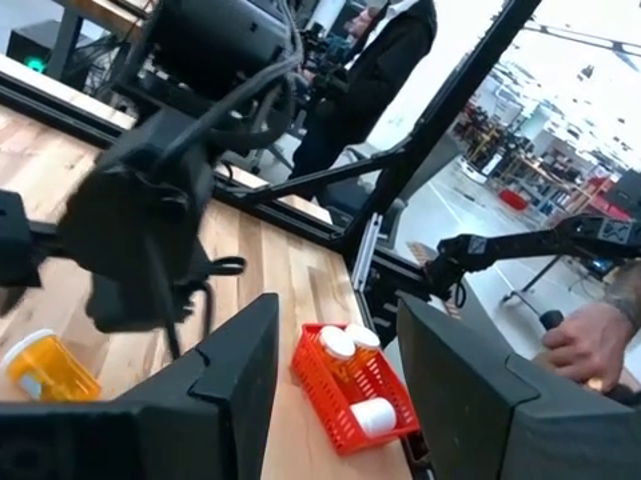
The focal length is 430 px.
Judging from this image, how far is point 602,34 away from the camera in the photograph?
455.7 centimetres

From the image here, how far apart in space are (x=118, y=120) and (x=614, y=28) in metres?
5.362

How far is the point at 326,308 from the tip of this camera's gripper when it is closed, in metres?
0.587

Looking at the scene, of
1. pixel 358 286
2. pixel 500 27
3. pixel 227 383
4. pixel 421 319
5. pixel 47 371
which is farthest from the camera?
pixel 358 286

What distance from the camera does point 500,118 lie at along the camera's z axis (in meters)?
5.137

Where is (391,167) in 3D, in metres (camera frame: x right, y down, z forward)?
(0.129, -0.132, 0.793)

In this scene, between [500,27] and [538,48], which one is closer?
[500,27]

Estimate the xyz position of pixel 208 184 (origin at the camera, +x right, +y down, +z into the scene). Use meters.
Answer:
(-0.058, -0.028, 0.221)

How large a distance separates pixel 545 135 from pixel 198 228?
5504 mm

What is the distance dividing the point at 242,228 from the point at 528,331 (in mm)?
3521

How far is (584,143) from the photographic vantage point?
4707 mm

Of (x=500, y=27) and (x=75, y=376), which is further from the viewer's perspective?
(x=500, y=27)

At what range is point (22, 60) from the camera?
1.876m

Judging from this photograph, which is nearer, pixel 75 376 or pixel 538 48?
pixel 75 376

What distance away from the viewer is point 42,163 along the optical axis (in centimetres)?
58.1

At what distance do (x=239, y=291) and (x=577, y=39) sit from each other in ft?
17.916

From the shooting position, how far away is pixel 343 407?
0.469 metres

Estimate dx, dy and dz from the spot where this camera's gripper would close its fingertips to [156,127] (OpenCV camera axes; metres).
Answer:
(-0.082, -0.073, 0.088)

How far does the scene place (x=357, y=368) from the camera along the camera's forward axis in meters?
0.552

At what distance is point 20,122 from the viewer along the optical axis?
0.631 meters

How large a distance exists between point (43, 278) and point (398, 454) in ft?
1.466

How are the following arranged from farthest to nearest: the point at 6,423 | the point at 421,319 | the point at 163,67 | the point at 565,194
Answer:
1. the point at 565,194
2. the point at 163,67
3. the point at 421,319
4. the point at 6,423

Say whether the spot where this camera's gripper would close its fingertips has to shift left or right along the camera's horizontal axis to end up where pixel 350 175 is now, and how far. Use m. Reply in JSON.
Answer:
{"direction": "right", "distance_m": 0.047}

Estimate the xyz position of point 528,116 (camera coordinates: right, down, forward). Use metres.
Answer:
(2.361, -1.406, 5.006)

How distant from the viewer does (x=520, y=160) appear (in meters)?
5.050

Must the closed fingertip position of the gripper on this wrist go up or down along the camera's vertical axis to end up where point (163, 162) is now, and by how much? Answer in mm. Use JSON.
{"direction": "up", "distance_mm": 54}

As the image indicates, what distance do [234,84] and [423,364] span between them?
0.655ft
